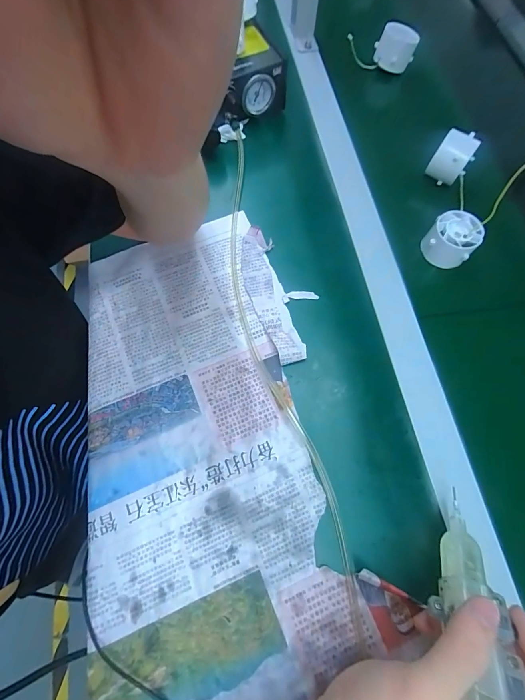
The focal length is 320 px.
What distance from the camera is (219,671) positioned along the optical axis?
24.0 centimetres

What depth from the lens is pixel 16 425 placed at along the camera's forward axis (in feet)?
0.933

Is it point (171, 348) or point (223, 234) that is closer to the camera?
point (171, 348)

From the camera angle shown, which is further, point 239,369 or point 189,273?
point 189,273

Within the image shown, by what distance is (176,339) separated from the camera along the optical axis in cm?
33.1

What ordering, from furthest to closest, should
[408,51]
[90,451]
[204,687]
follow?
1. [408,51]
2. [90,451]
3. [204,687]

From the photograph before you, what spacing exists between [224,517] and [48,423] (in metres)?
0.194

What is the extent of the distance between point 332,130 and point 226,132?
158mm

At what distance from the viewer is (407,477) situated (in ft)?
0.928

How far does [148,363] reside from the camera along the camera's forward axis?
32.2 cm

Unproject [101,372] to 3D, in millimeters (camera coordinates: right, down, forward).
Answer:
(-161, 23, 320)

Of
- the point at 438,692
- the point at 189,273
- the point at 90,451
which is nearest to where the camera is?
the point at 438,692

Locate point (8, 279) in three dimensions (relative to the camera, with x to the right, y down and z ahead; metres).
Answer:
(-0.190, -0.053, 0.240)

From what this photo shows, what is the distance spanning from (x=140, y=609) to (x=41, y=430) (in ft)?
0.596

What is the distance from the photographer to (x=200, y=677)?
0.784ft

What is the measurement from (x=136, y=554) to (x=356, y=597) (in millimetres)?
183

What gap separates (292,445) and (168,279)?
21.9 centimetres

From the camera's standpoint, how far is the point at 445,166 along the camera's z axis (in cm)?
37.9

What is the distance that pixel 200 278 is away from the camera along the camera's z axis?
0.354 meters

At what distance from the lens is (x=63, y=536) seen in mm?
422

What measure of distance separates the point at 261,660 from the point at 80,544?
0.305m

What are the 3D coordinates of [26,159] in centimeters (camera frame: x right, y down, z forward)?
(-15.5, -12.5, 21.2)
